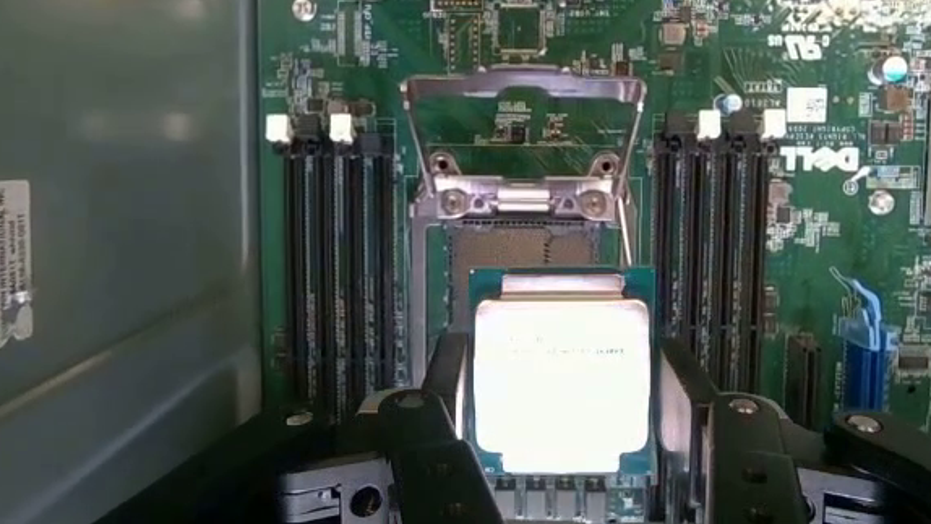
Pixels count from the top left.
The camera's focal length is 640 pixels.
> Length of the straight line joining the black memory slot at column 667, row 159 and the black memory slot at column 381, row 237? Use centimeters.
Roughly 9.8 cm.
